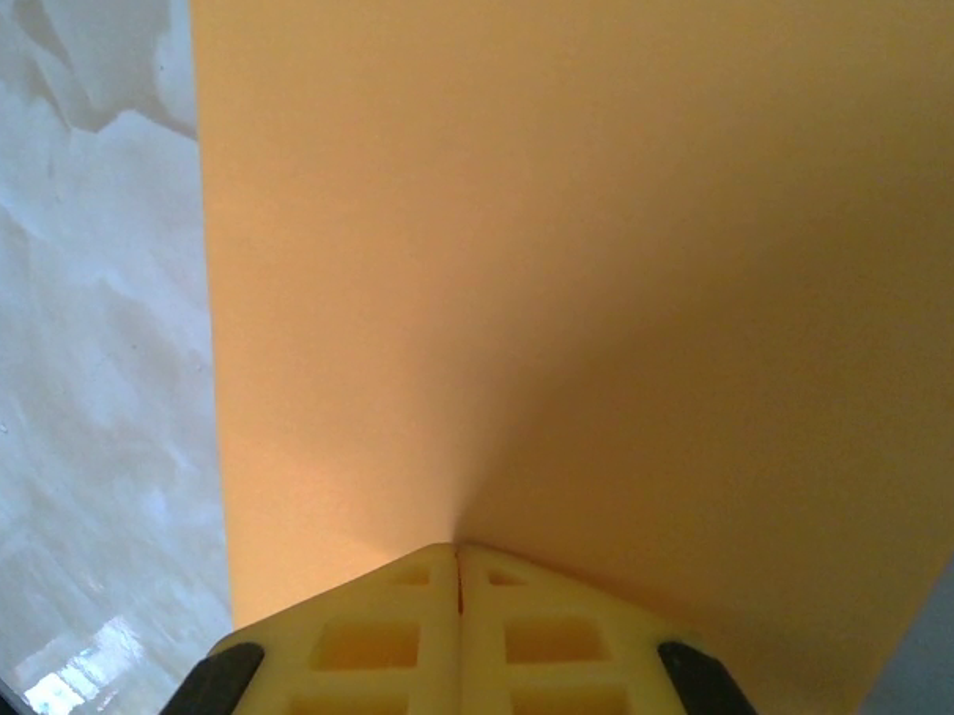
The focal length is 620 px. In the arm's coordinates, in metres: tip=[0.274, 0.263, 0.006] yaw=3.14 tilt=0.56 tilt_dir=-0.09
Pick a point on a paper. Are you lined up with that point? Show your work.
Paper: pixel (581, 274)
Where the gripper would land: (460, 576)
Offset right in the image ≈ 0.016 m
Offset up in the image ≈ 0.050 m
Image right, in the arm's axes = (cos(yaw), sin(yaw)) = (cos(3.14), sin(3.14)) = (-1.000, 0.002)
Image up, in the arm's axes = (-sin(yaw), cos(yaw)) = (-0.002, -1.000)
Move = offset right × image right + offset up × image up = 0.016 × (-1.000, 0.002) + 0.050 × (-0.002, -1.000) = (-0.016, -0.050) m
Goal = tip + move = (0.274, 0.263) + (-0.016, -0.050) = (0.258, 0.213) m
Length of the move = √((-0.016)² + (-0.050)²) = 0.052 m
Lined up (within 0.02 m)? 0.052 ≥ 0.02, so no
